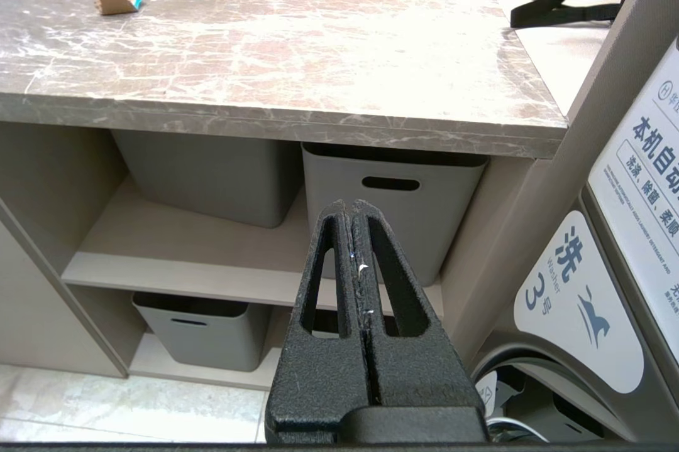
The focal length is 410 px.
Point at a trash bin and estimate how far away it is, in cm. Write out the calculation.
Position in the image: (209, 330)
Endpoints: (149, 325), (264, 339)
Size in pixels = sqrt((264 - 149)^2 + (339 - 325)^2) = 116 px
Actual size: about 27.0 cm
Depth = focal length * actual size / size in pixels = 410 * 27.0 / 116 = 95.4 cm
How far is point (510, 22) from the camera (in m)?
0.562
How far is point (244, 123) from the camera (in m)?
0.422
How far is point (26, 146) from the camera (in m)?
0.671
